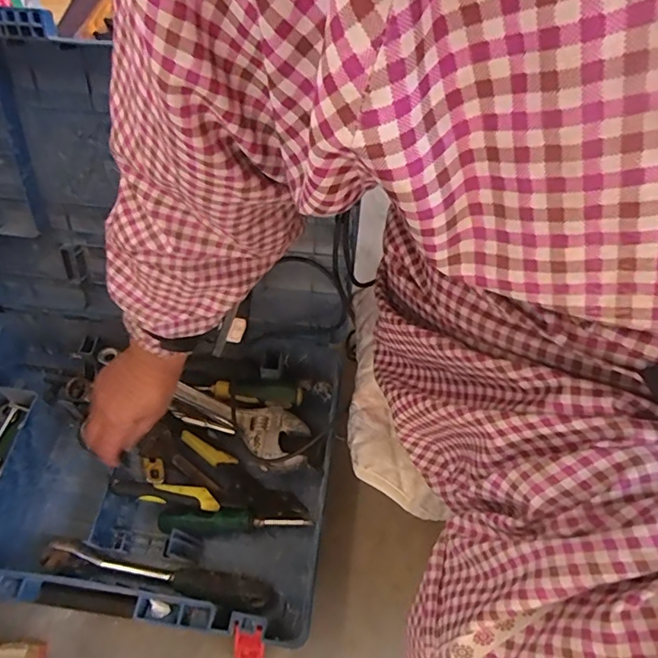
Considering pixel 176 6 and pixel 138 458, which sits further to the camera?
pixel 138 458

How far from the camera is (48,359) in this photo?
69.6 cm

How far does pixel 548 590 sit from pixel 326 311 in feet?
1.37

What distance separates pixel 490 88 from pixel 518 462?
0.725ft

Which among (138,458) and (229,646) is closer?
(229,646)

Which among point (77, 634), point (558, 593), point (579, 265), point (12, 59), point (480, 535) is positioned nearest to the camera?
point (579, 265)

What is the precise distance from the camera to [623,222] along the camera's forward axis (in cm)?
14.9

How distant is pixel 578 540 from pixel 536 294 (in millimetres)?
132

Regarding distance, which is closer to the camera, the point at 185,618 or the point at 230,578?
the point at 185,618

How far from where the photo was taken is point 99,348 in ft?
2.12

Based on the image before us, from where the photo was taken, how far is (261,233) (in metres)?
0.33

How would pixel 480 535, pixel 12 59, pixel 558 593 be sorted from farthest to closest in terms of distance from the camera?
pixel 12 59 → pixel 480 535 → pixel 558 593

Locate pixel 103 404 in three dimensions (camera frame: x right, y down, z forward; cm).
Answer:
(-22.5, 7.5, 49.0)

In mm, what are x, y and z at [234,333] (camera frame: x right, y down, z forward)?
(-93, 5, 489)

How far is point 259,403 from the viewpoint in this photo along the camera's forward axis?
626mm

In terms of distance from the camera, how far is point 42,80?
492 mm

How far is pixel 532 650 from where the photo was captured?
0.794ft

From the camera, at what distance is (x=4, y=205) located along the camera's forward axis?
0.57m

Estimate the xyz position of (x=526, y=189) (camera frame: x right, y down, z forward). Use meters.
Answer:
(0.058, -0.041, 0.157)

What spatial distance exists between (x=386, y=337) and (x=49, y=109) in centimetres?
41.2

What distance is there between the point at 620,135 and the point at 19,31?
51.3cm

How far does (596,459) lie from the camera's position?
0.26 meters
